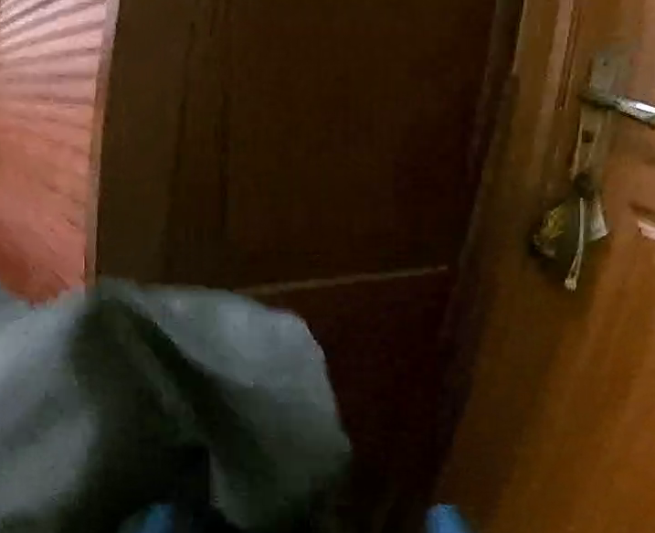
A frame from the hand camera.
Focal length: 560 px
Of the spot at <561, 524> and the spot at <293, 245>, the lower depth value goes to the spot at <293, 245>.
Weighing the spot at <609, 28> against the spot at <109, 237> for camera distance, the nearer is the spot at <109, 237>.
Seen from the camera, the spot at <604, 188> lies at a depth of sixty-five centimetres.
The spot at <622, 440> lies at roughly sixty-four centimetres from the camera.
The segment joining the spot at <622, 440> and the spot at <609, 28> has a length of fifty-two centimetres.
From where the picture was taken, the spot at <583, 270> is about sixty-eight centimetres away.
